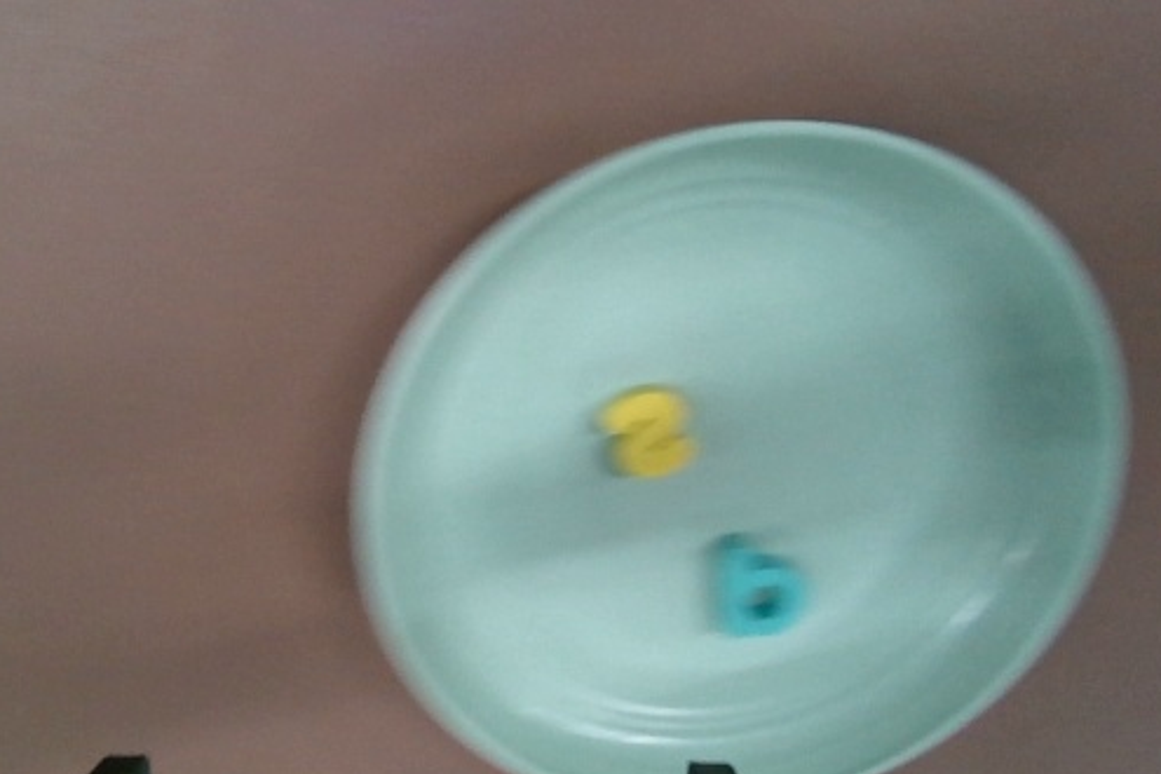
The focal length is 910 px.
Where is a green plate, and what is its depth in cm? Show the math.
Location: (904, 282)
Opposite edges: (355, 469), (1124, 469)
Span in the image = 1124 − 355 = 769 px
Physical span ≈ 19.9 cm
Depth = focal length × physical span / span in the image = 910 × 19.9 / 769 = 23.5 cm
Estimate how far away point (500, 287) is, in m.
0.22
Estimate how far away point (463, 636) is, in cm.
26.3
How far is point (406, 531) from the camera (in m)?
0.24
